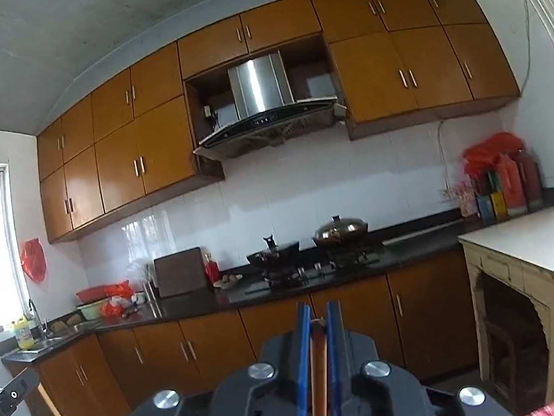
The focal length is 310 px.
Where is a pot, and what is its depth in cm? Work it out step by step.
Pixel: (345, 231)
Endpoints: (316, 232), (367, 229)
Apparent size = √((367 - 316)² + (232 - 229)²) = 51 px
True size ≈ 27.8 cm
Distance = focal length × true size / apparent size = 310 × 27.8 / 51 = 169.0 cm
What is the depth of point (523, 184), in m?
1.505
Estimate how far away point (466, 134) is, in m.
1.860
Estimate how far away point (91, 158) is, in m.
1.704
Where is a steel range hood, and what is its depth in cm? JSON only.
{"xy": [270, 116], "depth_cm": 151.1}
